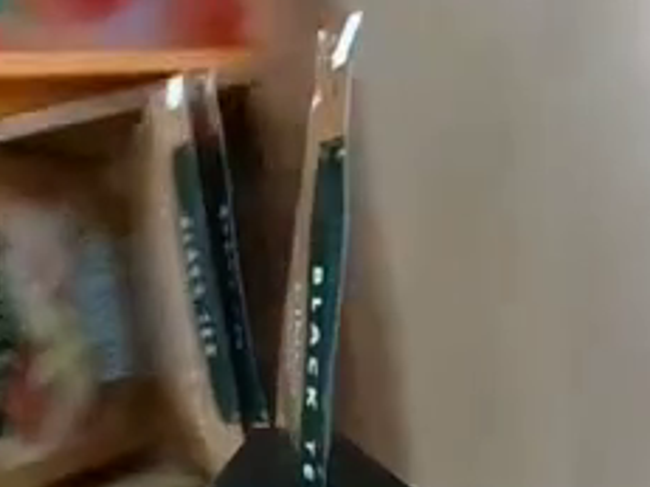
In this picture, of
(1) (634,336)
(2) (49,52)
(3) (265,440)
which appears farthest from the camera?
(1) (634,336)

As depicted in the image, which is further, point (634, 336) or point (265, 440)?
point (634, 336)

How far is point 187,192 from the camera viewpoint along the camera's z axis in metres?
0.166

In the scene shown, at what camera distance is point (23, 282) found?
16.4 centimetres

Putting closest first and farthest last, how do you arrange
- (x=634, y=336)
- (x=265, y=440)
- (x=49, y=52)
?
(x=265, y=440)
(x=49, y=52)
(x=634, y=336)

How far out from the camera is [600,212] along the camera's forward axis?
0.639 ft

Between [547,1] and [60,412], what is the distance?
129 mm

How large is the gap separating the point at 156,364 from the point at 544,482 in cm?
8.6

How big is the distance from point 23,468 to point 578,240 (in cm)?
12.0

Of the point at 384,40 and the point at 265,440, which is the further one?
the point at 384,40

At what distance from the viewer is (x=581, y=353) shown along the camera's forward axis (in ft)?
0.638

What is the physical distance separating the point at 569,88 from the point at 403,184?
3.9 centimetres

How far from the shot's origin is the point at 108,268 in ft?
0.598

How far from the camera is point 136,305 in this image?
7.35 inches

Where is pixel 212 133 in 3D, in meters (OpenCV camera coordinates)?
(-0.021, -0.020, 0.166)

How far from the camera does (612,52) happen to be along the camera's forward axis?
0.195m

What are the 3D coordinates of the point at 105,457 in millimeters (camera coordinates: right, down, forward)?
(-44, 42, 175)

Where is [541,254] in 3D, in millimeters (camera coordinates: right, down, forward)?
(45, 3, 197)

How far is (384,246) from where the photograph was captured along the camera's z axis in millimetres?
205

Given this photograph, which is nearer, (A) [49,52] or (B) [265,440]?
(B) [265,440]

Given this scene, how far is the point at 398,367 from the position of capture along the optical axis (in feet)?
0.667
